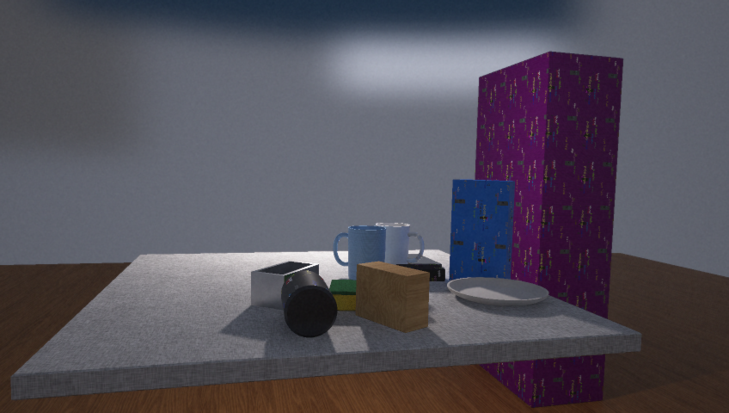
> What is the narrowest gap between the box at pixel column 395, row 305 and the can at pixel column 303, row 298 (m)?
0.045 m.
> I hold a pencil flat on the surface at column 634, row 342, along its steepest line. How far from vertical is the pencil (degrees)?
0°.
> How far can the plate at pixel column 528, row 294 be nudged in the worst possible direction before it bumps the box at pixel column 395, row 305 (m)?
0.153 m.
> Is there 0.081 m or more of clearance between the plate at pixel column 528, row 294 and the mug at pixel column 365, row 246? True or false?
True.
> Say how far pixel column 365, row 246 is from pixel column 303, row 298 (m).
0.378 m.
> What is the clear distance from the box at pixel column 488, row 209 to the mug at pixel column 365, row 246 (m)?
0.140 m.
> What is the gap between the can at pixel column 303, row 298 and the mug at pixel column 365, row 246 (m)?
0.259 m.
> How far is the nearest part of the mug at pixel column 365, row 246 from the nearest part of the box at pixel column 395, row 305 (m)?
0.217 m.
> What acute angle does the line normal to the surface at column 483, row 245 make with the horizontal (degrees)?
0°.
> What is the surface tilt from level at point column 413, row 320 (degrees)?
90°.
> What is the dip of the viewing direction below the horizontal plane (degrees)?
4°.
